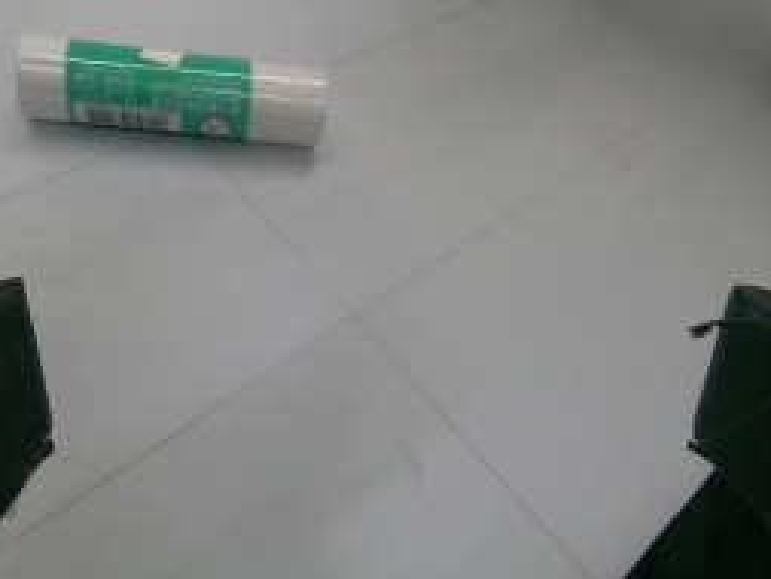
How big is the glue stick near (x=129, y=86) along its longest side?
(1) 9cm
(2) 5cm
(1)
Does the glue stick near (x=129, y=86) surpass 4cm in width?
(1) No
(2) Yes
(1)
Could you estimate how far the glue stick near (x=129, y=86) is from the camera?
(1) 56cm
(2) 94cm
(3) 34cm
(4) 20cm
(4)
